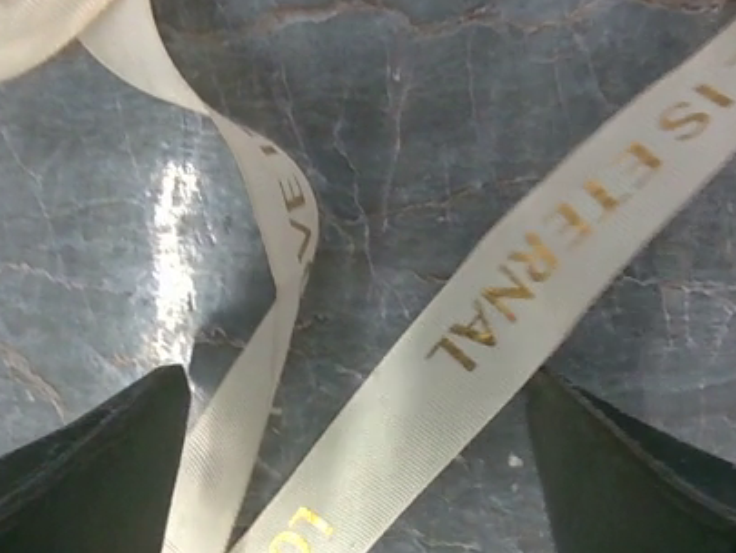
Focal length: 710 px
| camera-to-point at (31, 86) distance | 5.8 in. |
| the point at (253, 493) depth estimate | 6.5 in. |
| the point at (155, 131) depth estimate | 5.8 in. |
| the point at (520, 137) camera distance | 5.6 in. |
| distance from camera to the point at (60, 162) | 5.9 in. |
